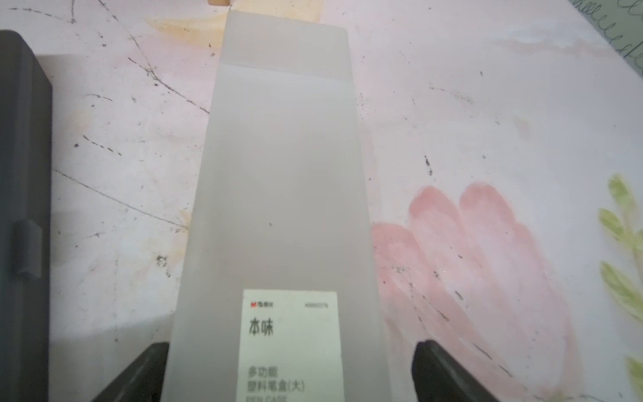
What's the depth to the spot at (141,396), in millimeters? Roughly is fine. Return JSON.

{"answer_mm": 74}

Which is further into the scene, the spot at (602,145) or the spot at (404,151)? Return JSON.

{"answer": "spot at (602,145)"}

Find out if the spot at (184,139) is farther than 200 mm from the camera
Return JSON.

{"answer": false}

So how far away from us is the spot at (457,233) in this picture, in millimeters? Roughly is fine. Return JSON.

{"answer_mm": 161}

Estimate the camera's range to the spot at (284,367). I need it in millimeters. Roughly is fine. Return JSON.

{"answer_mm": 87}

